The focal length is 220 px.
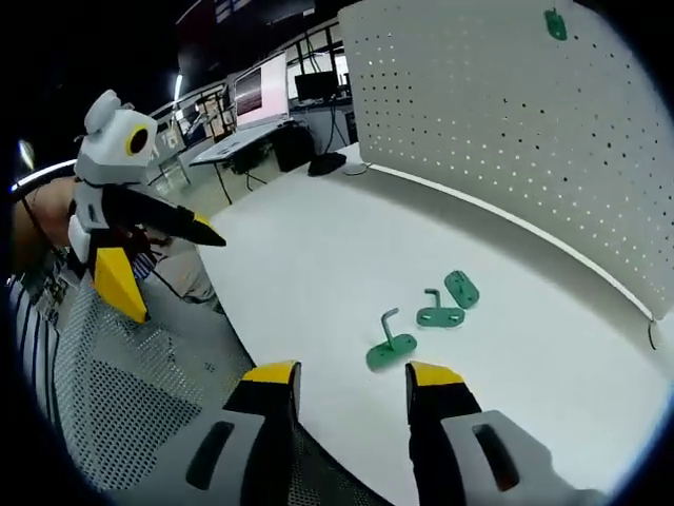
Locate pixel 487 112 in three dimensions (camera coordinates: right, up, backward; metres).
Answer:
(0.185, 0.199, -0.211)

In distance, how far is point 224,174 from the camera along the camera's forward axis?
10.983ft

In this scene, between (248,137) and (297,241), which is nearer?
(297,241)

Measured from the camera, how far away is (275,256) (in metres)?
0.29

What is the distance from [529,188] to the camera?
0.747 ft

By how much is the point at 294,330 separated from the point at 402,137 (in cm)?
35.5

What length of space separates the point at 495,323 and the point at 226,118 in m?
4.77

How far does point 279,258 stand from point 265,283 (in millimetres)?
42

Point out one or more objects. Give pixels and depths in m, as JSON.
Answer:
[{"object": "upright pegboard", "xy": [506, 116], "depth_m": 0.194}, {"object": "green hooks", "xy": [421, 322], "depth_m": 0.190}]

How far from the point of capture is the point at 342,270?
260 mm

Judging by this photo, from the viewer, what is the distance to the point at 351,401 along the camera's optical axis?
0.15 metres

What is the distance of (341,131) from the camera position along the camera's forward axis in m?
2.04

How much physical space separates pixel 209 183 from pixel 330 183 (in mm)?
3810

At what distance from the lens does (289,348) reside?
0.20 m

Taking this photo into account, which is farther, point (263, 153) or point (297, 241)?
point (263, 153)

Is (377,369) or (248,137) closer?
(377,369)

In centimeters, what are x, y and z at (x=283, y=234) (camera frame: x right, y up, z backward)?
(-10.2, 3.8, -32.9)

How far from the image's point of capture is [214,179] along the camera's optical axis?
3255 millimetres
